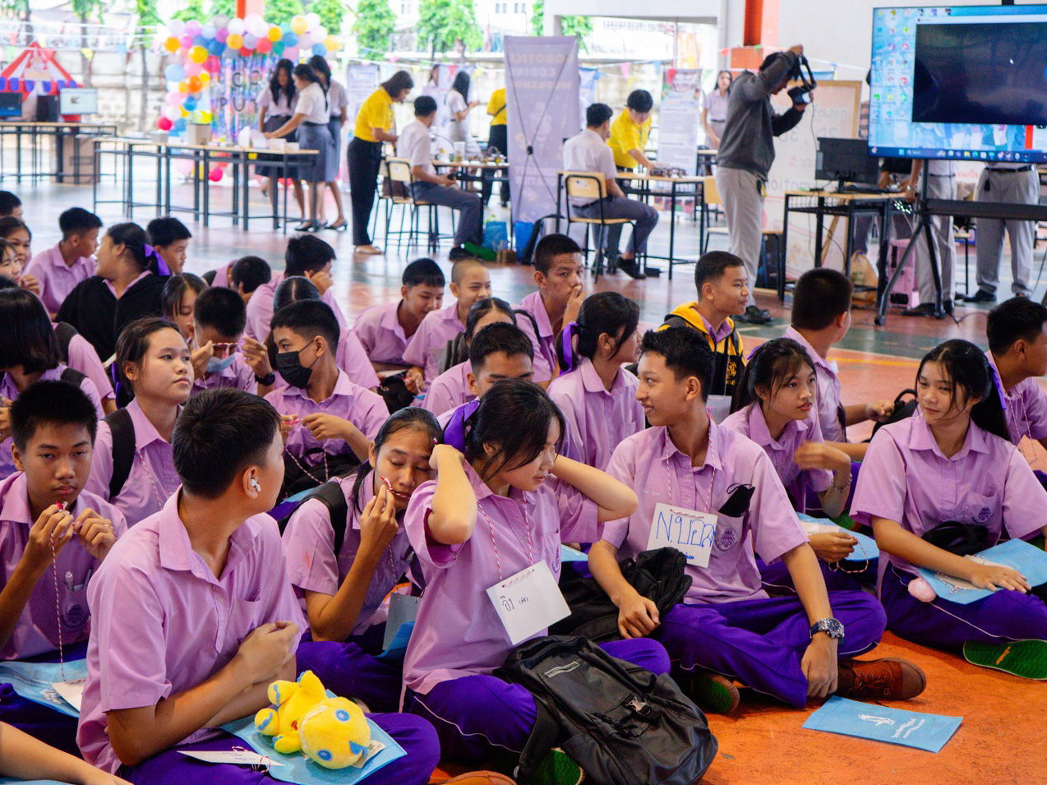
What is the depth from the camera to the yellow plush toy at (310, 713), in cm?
240.8
